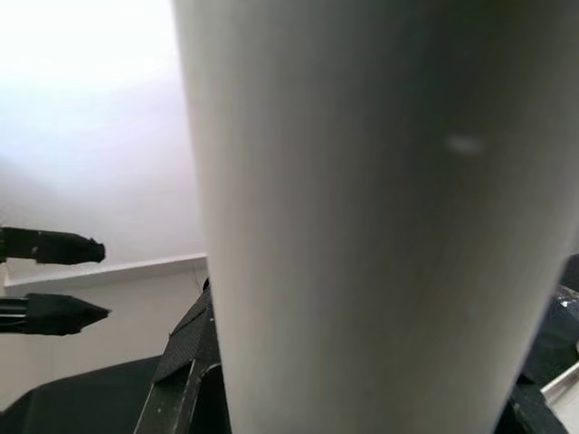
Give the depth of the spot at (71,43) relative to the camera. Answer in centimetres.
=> 76.4
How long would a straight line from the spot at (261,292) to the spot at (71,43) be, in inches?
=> 36.2
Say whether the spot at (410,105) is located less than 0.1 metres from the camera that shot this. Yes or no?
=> yes
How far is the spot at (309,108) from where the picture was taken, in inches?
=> 1.7
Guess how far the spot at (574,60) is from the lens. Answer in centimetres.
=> 4.2
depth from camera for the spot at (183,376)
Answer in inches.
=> 2.5
